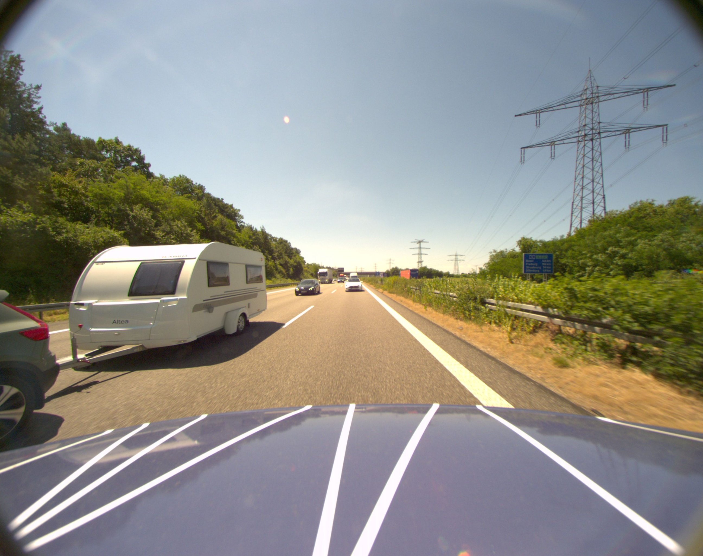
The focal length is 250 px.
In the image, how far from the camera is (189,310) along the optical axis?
485 cm

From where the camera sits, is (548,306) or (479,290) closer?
(548,306)

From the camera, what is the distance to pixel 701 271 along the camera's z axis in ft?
68.0

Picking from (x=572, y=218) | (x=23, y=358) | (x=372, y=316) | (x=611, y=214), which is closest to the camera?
(x=23, y=358)

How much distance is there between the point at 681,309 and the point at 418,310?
814 centimetres

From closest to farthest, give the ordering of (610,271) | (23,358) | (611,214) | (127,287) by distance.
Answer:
(23,358), (127,287), (610,271), (611,214)

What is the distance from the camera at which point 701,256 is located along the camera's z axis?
814 inches

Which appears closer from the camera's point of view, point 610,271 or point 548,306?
point 548,306

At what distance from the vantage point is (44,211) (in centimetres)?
1507

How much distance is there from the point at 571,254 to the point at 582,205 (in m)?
27.3

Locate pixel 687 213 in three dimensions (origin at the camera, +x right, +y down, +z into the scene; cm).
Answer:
(4396, -881, 3240)

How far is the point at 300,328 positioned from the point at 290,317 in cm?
265

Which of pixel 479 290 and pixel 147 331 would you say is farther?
pixel 479 290

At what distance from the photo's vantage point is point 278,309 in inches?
528

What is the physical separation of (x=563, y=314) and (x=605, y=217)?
4876cm

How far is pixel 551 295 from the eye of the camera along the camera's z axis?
5423mm

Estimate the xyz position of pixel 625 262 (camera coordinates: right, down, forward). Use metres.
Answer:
(27.15, -1.85, 24.56)

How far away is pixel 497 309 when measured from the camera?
6314 mm

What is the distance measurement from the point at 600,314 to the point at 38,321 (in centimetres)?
767

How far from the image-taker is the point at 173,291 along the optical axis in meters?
4.97

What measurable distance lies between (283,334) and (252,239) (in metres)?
55.0

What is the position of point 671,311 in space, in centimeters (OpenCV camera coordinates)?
(388, 38, 301)

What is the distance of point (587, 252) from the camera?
28.4 meters
